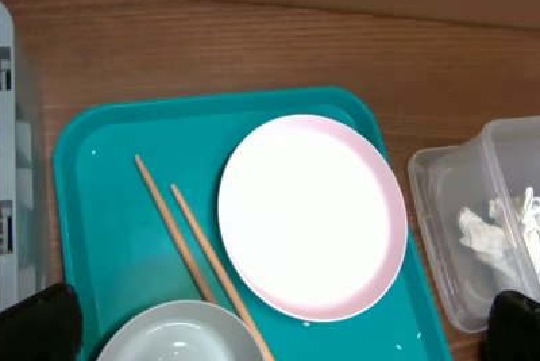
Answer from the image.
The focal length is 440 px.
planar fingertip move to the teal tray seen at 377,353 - 81mm right, then 261mm down
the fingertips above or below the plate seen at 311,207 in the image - below
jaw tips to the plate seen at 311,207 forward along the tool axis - 275mm
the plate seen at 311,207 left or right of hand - right
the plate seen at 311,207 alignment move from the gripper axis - 22mm right, then 155mm down
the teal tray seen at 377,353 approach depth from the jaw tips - 202mm
